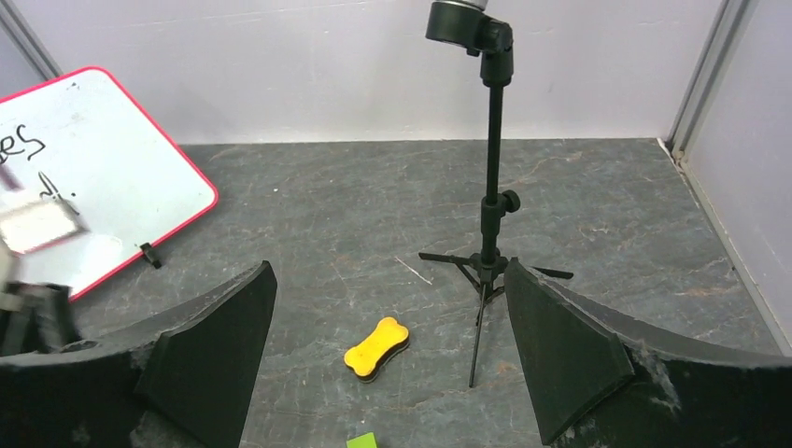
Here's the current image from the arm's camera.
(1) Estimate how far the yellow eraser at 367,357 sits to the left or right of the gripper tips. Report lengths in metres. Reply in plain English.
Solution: Compared with the fingertips, the yellow eraser at 367,357 sits off to the side by 0.026 m left.
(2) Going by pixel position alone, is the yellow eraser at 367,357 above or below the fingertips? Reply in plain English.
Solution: In the picture, the yellow eraser at 367,357 is below the fingertips.
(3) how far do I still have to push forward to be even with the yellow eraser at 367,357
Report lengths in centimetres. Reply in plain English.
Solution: The fingertips would draw level with the yellow eraser at 367,357 after a forward move of 7.9 cm.
